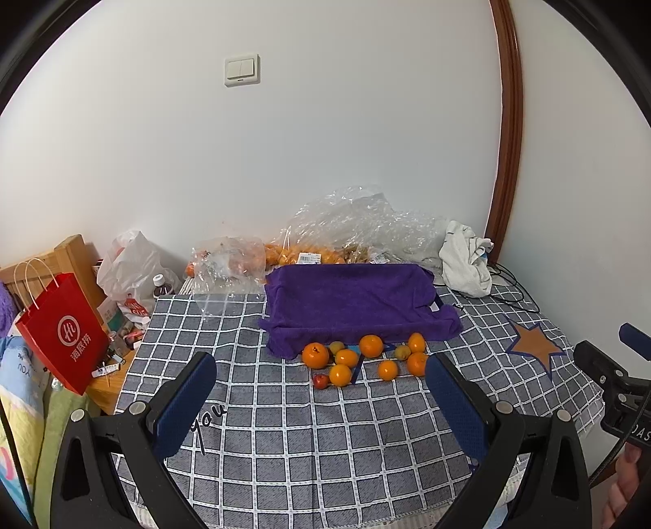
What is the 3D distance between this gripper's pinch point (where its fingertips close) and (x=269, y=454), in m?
0.237

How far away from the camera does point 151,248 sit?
1.803 feet

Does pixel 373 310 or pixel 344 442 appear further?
pixel 373 310

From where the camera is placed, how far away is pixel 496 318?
465 millimetres

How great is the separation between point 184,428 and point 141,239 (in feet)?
2.064

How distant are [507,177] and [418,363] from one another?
27.47 inches

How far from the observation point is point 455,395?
0.258ft

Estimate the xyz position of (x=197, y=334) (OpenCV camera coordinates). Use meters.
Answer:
(-0.237, 0.099, 0.429)

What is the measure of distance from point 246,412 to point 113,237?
0.748m

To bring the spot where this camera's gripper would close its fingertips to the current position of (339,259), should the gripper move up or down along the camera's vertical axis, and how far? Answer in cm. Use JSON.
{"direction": "up", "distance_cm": 9.3}

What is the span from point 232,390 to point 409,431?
265 mm

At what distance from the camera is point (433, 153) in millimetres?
597

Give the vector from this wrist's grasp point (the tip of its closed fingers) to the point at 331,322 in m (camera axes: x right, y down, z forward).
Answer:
(0.018, 0.040, 0.336)

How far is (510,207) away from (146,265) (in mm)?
1109

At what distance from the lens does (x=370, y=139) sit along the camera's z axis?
571 mm

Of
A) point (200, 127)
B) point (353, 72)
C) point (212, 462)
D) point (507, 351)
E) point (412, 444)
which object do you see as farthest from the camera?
point (200, 127)

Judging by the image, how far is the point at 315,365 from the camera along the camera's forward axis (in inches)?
14.59

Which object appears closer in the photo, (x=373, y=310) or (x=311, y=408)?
(x=311, y=408)

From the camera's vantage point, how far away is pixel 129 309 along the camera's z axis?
59.0 centimetres

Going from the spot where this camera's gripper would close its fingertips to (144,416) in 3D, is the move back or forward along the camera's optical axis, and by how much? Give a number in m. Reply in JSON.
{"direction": "back", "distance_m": 0.074}

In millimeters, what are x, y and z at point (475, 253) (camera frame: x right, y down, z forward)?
(388, -74, 542)

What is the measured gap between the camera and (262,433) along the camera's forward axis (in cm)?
28.1

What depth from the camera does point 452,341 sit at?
0.423 meters

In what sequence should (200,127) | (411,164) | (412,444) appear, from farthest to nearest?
1. (411,164)
2. (200,127)
3. (412,444)

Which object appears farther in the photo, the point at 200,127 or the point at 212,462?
the point at 200,127

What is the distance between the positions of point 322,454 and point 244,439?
0.105 meters

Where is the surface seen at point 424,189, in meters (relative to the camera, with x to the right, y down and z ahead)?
(0.304, -0.274, 0.657)
